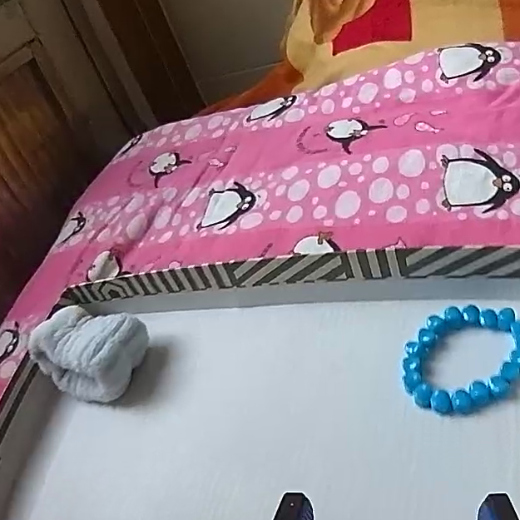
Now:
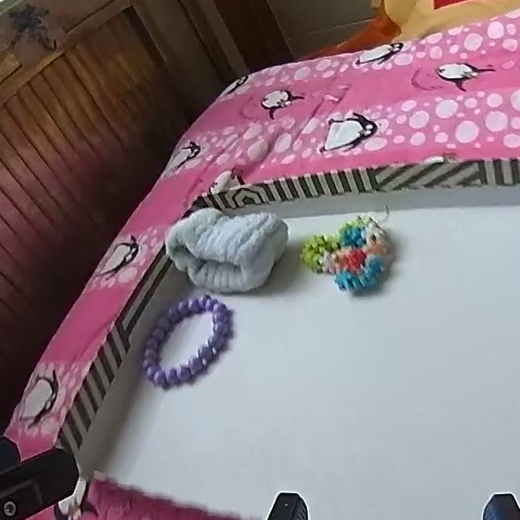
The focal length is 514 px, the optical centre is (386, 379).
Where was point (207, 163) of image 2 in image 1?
[89, 240]
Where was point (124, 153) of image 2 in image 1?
[24, 217]
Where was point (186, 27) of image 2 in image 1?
[92, 76]
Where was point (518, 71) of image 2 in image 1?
[412, 128]
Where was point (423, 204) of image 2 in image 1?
[286, 300]
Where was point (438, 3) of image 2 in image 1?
[337, 48]
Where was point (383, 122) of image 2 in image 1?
[262, 194]
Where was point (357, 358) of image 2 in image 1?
[205, 491]
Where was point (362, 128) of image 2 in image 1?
[240, 200]
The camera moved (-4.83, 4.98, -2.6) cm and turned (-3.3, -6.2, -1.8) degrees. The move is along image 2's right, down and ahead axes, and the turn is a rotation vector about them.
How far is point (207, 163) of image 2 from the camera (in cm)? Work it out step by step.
In image 1: (89, 240)
Lens distortion: too large to triangulate
Depth ≈ 43.2 cm
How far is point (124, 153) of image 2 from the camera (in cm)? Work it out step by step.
In image 1: (24, 217)
Lens distortion: too large to triangulate
Depth ≈ 56.7 cm
